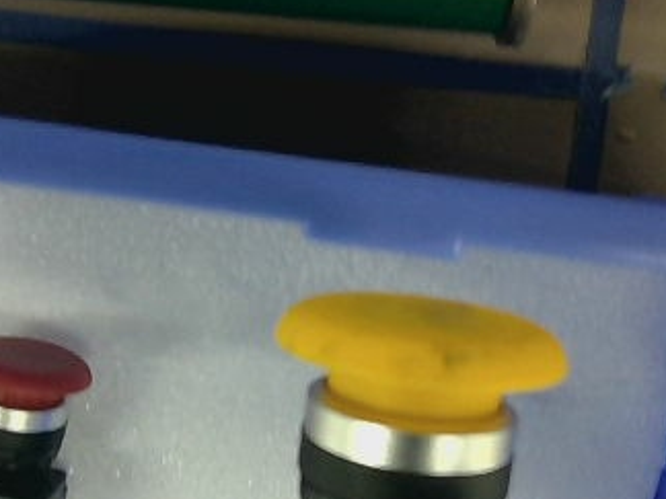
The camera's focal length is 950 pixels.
The picture puts pixel (397, 202) at a depth of 17.9 cm.
Of pixel (371, 434) and pixel (471, 42), the one sitting further away is pixel (471, 42).
The distance between the lens and pixel (621, 473) is 29.3 cm.
Between pixel (288, 194) and pixel (118, 107), the one lying at greater depth is pixel (118, 107).
The z-distance from the camera to pixel (605, 261) is 18.3 cm.
